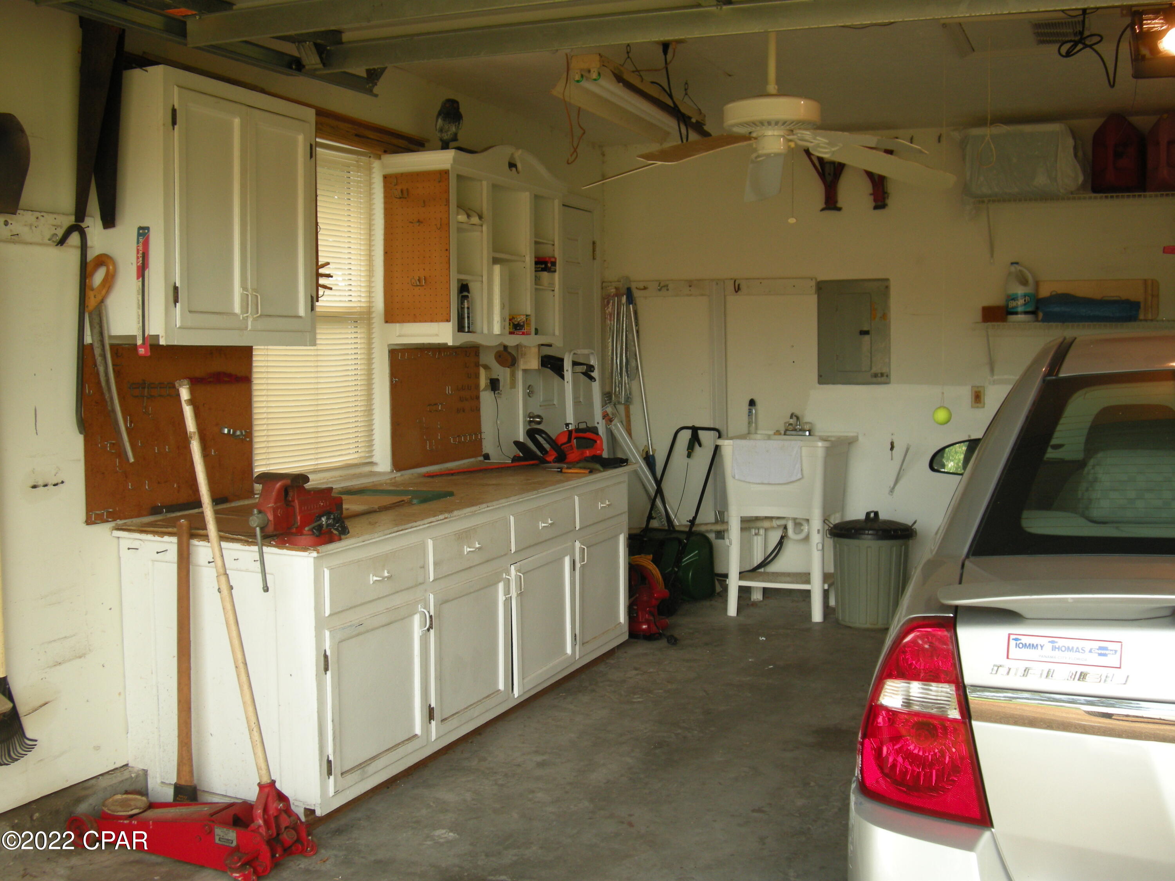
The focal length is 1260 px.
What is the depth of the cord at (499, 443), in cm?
585.7
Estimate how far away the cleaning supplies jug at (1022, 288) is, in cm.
612.5
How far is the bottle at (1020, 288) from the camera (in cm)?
612.5
